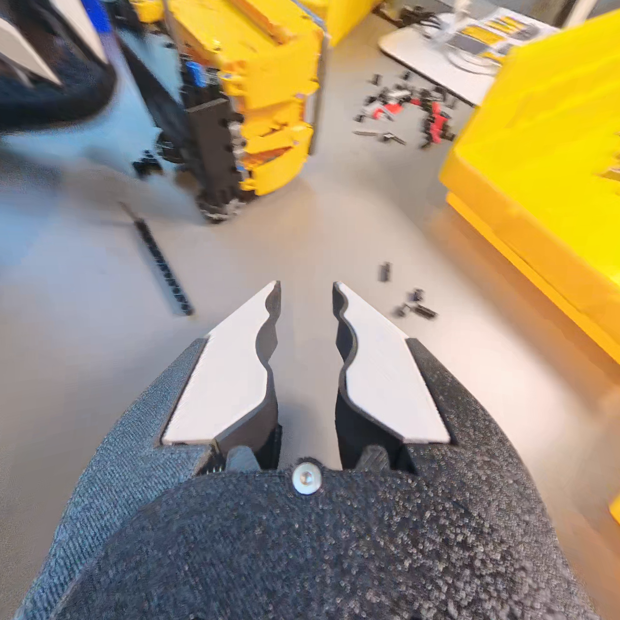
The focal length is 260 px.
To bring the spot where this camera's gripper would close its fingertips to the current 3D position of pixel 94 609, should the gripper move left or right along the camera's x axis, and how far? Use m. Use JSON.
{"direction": "left", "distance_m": 0.031}

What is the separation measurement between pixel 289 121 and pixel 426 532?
230 mm

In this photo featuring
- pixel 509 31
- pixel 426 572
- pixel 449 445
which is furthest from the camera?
pixel 509 31

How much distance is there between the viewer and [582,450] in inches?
6.17

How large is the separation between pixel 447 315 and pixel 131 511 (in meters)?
0.200

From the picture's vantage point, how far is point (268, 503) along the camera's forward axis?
0.157 feet

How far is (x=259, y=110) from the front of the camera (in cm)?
16.9

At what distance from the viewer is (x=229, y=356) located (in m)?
0.086

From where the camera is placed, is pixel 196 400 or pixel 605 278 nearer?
pixel 196 400

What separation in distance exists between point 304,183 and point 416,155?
0.395 ft

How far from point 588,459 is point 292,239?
24.3 centimetres

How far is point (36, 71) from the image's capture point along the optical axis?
15.0 cm

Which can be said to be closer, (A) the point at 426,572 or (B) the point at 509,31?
(A) the point at 426,572

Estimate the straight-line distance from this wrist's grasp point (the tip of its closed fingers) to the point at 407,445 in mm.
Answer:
105

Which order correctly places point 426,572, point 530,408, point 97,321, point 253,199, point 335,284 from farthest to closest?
point 253,199
point 97,321
point 530,408
point 335,284
point 426,572

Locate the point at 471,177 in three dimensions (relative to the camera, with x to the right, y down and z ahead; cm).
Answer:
(11.7, -9.6, 18.9)

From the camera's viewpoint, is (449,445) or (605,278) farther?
(605,278)

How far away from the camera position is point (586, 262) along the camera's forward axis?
15.2cm

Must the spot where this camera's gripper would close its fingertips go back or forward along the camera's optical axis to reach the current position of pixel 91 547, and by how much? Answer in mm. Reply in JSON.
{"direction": "back", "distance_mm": 107}

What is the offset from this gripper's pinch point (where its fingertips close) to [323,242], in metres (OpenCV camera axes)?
(0.012, -0.042, 0.067)

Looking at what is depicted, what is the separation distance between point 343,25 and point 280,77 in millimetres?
311

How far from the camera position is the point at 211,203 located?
0.210 meters

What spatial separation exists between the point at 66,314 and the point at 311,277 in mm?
183

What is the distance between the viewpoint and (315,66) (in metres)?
0.164

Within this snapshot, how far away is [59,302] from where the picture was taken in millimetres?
194

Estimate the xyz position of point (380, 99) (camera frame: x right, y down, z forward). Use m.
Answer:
(0.081, -0.242, 0.299)

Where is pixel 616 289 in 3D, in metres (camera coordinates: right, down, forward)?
(0.171, -0.011, 0.145)
